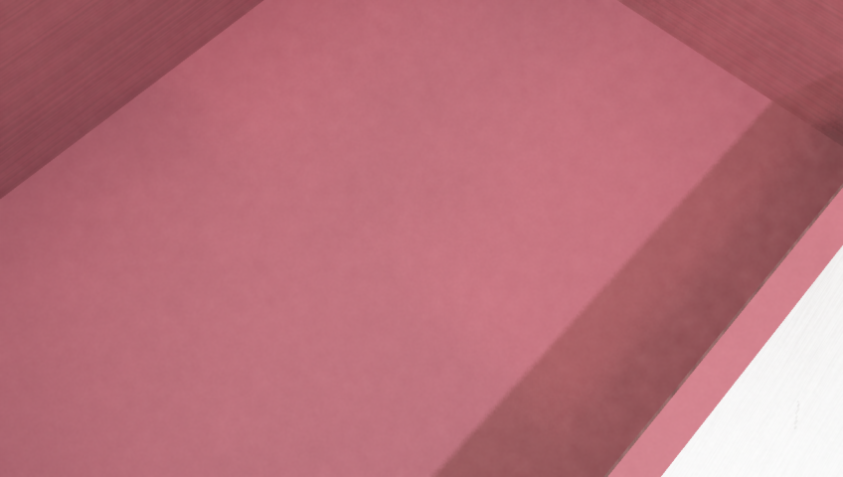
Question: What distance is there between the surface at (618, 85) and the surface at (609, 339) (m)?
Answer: 0.080 m

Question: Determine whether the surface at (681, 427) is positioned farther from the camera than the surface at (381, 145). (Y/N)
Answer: N

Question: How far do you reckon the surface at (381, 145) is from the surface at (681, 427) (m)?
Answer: My estimate is 0.129 m.

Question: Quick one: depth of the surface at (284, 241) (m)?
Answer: It's about 0.235 m away.

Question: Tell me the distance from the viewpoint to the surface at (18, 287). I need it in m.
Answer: About 0.228 m.

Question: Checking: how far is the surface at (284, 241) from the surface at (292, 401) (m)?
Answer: My estimate is 0.044 m.

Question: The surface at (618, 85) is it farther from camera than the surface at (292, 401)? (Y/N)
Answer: Y

